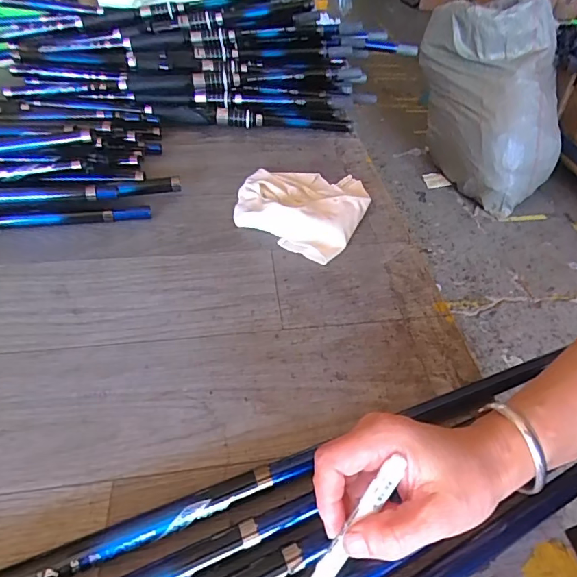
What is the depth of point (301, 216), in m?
0.584
